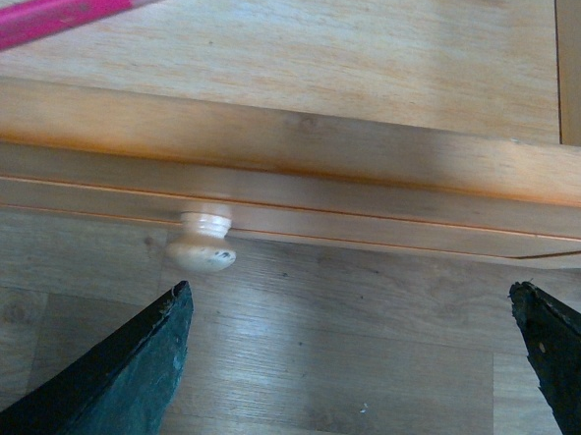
(1) Do you agree or disagree: the gripper isn't to the left of the round knob in the wrist camera image.
Solution: agree
(2) Would turning the camera to the right make the round knob drift toward the edge of the frame?
Solution: yes
